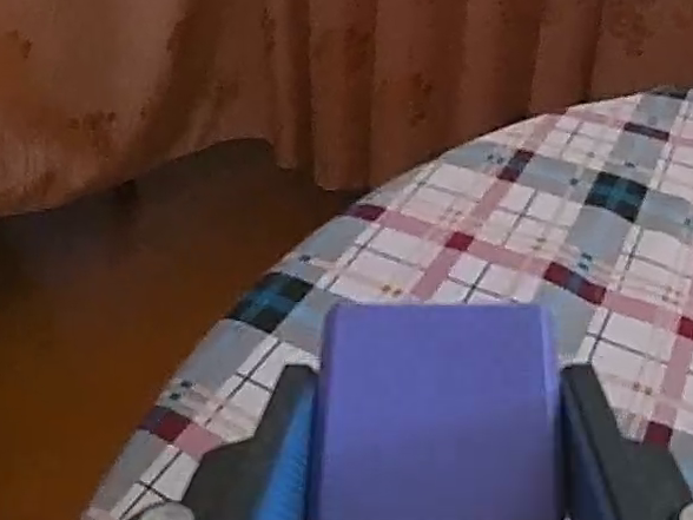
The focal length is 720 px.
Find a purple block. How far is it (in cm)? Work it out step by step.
Location: (439, 405)
Opposite edges: (315, 426), (557, 428)
Size in pixels = sqrt((557 - 315)**2 + (428 - 426)**2) = 242 px
Physical size ~ 3.7 cm
Depth = focal length * physical size / size in pixels = 720 * 3.7 / 242 = 11.0 cm
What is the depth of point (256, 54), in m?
1.158
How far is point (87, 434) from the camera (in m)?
0.850
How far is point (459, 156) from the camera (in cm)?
28.7
